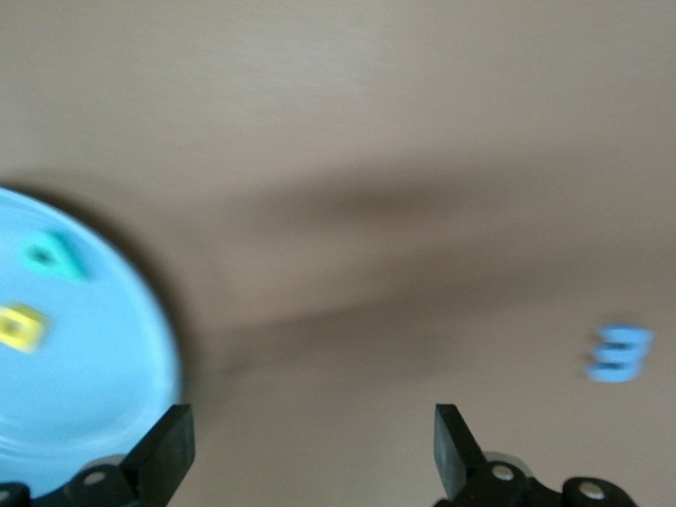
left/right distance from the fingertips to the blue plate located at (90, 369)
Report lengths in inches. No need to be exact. 6 in to the left
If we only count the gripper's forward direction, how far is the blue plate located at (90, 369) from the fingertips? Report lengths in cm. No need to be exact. 8 cm
